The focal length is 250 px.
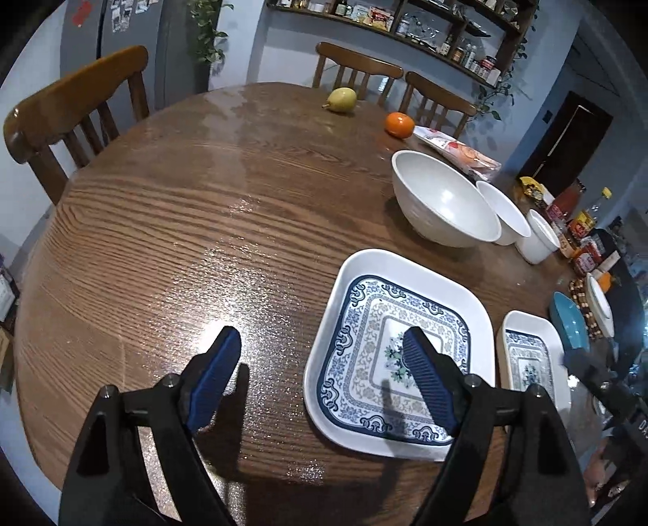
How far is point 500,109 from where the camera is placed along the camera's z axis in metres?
0.992

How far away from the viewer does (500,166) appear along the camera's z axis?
40.9cm

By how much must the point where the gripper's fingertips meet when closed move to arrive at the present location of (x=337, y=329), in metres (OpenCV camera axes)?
(0.009, 0.009, 0.030)

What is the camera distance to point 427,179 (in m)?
0.272

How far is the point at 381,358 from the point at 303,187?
18.1 centimetres

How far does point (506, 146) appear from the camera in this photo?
1195mm

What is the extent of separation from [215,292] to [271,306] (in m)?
0.040

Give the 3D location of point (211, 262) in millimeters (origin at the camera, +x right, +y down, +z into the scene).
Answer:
(-83, -1, 167)

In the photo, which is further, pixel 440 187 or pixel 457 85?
pixel 457 85

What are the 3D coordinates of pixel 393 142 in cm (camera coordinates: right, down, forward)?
(12.6, -22.7, 41.1)

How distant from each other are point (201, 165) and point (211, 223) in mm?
95

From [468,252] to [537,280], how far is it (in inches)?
7.01

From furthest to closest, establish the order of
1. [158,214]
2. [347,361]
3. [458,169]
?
[458,169]
[158,214]
[347,361]

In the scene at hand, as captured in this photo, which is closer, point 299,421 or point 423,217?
point 299,421

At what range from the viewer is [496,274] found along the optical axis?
0.259 meters

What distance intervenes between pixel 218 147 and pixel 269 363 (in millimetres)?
256

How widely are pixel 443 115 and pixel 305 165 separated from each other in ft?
4.003

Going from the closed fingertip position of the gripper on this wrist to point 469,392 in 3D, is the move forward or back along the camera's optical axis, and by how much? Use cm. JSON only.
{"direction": "back", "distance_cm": 6.6}

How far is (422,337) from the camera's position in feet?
0.335

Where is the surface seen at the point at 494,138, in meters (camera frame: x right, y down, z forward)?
(1.106, -0.821, 1.185)

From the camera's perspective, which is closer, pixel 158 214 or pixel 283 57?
pixel 158 214

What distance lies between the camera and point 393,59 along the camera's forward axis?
0.953 metres

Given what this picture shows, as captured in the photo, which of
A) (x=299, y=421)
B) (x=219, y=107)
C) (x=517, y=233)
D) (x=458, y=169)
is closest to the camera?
(x=299, y=421)

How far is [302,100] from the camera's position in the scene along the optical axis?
17.53 inches

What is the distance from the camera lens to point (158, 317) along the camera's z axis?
5.17 inches

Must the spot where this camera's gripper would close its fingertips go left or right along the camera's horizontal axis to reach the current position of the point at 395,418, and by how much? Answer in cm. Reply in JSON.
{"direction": "right", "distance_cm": 4.5}

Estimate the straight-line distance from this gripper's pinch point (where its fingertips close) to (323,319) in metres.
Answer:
0.025
